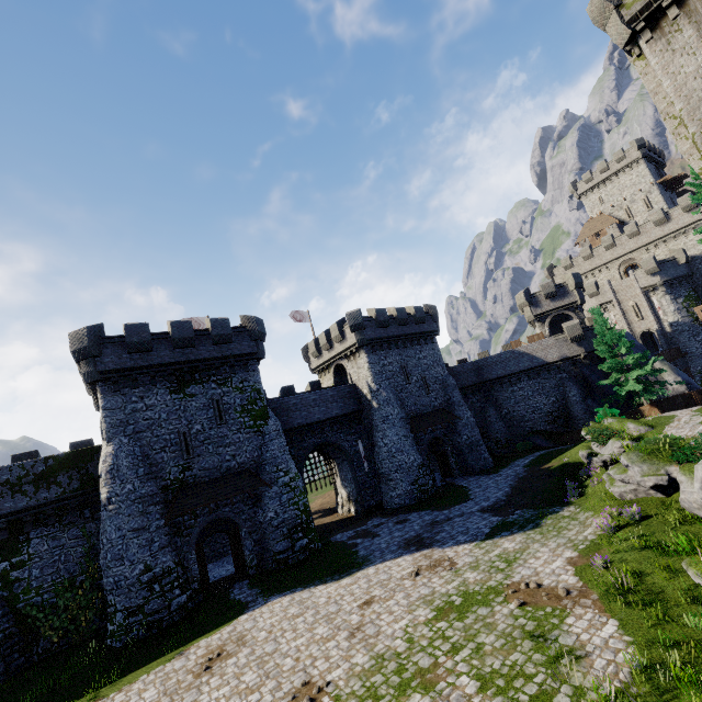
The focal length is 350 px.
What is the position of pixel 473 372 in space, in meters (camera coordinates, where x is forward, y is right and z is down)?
(40.28, 14.04, 2.45)

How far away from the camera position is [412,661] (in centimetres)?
1030

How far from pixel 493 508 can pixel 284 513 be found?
44.0 feet

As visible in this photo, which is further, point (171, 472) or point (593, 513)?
point (171, 472)

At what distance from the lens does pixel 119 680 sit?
13883mm

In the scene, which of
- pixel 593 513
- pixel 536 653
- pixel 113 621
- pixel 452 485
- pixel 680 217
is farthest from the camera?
pixel 680 217

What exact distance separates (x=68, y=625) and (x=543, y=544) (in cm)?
2501

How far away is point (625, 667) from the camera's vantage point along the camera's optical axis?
8195mm

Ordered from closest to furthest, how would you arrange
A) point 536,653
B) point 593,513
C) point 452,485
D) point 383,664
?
1. point 536,653
2. point 383,664
3. point 593,513
4. point 452,485

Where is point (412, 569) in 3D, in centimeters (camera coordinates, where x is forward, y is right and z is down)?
(1605, 283, 1000)

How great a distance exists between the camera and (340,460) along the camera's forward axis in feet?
107

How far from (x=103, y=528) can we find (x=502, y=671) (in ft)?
65.8

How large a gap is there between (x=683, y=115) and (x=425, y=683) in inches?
1113

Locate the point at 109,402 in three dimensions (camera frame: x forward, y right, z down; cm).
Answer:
(2086, -1437, 303)

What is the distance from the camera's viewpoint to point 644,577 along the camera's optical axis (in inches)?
423

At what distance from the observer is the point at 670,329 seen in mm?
44375

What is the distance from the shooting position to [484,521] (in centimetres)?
1948

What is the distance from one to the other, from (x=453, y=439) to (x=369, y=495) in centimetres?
975

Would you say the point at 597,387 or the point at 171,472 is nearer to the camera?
the point at 171,472

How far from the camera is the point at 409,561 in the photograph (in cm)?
1711

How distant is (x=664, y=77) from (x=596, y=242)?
164 feet

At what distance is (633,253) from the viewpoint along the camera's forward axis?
49.8 metres

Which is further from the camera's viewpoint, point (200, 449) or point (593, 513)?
point (200, 449)
